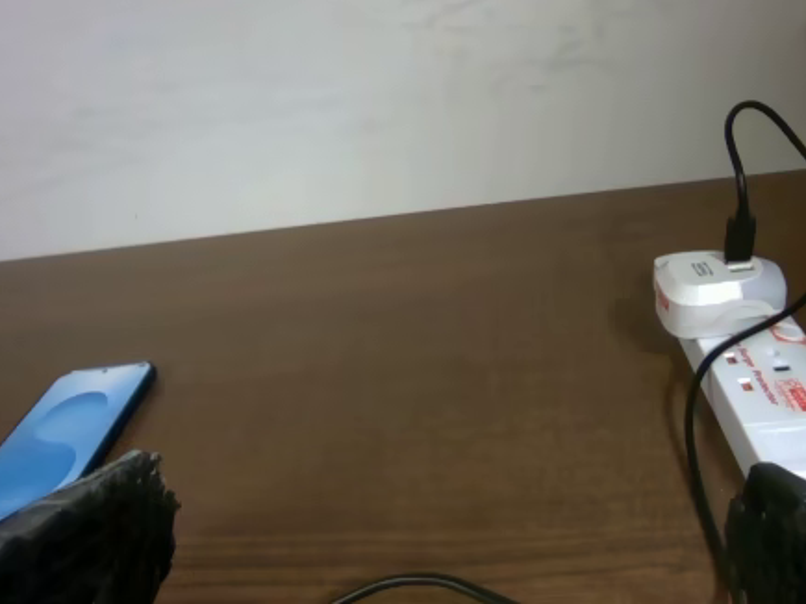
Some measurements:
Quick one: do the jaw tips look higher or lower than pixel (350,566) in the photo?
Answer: Higher
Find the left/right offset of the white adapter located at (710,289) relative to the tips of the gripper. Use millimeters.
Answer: Right 141 mm
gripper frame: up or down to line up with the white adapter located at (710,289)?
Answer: Down
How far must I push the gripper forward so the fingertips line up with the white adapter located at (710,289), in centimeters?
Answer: 23.0 cm
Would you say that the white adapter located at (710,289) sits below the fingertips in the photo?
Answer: No
